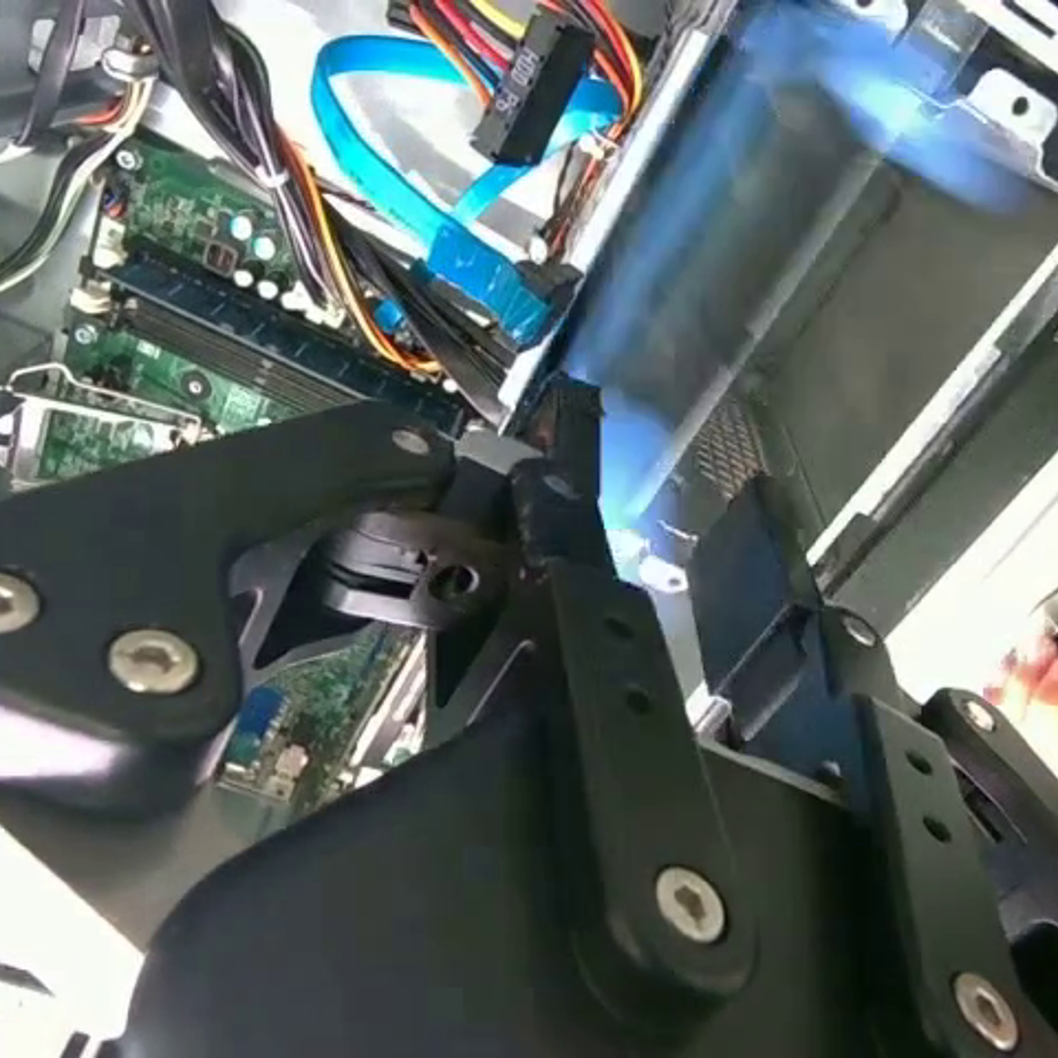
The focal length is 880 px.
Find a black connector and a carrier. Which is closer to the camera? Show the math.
Black connector: at (532, 76), depth ≈ 13.4 cm
Carrier: at (726, 210), depth ≈ 17.5 cm
Comparison: 13.4 < 17.5
Closer: black connector
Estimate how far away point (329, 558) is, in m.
0.102
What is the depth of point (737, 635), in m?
0.128
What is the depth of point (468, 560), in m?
0.111
